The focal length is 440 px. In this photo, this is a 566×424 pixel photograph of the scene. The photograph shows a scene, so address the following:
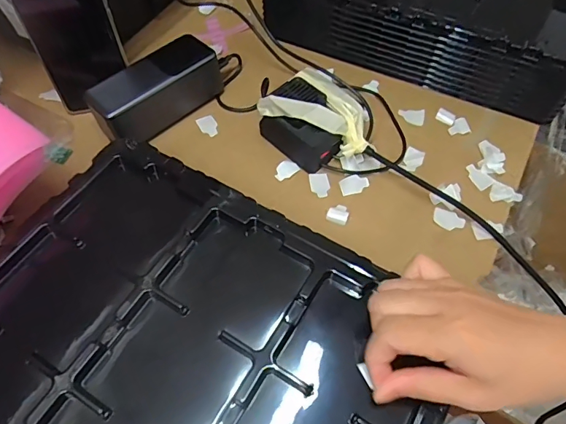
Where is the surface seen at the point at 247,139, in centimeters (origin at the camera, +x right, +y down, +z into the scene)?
(-3.6, -7.4, 45.2)

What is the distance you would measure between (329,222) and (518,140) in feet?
0.706

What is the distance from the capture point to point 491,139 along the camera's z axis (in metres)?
0.446

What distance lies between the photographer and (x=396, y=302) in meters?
0.277

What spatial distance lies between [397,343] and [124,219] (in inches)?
9.90

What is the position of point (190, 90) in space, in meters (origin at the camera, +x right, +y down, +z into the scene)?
(-0.097, -0.127, 0.460)

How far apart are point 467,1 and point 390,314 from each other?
1.139ft

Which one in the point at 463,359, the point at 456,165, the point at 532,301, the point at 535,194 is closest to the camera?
the point at 463,359

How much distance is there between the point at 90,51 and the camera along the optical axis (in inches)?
19.61

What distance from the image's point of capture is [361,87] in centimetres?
47.7

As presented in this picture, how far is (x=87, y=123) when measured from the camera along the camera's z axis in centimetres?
45.9

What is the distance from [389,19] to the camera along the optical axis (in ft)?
1.436

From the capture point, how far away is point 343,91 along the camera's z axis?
41.9 centimetres

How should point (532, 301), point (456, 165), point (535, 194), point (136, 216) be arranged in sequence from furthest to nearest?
1. point (532, 301)
2. point (535, 194)
3. point (456, 165)
4. point (136, 216)

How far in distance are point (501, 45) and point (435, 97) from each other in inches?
3.06

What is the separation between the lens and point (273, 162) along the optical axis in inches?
17.18

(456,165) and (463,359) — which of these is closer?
(463,359)

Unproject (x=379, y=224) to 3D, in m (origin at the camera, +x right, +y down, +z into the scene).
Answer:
(0.087, 0.011, 0.397)

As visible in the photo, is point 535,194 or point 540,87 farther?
point 535,194

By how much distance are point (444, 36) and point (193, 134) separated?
10.45 inches

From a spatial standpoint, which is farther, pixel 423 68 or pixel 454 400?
pixel 423 68

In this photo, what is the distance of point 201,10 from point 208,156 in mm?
228

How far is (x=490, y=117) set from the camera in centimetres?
44.9
